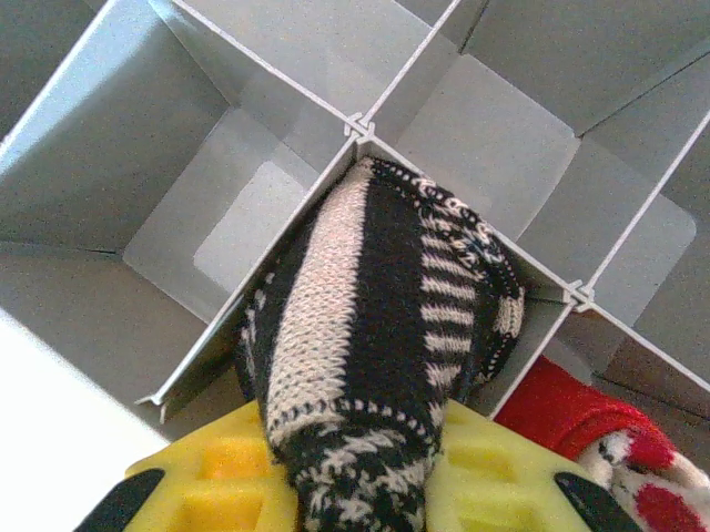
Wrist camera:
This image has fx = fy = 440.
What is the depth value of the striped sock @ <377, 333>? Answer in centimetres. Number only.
6.4
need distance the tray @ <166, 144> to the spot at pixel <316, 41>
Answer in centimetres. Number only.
7.2
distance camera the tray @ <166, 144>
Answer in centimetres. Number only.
14.9
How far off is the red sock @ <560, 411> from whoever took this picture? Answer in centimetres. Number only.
9.4
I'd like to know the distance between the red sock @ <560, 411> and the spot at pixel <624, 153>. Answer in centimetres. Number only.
7.6
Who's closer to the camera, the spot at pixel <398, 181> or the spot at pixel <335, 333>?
spot at pixel <335, 333>
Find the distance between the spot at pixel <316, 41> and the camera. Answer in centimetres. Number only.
17.2
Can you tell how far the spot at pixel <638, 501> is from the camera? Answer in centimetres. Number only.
7.8
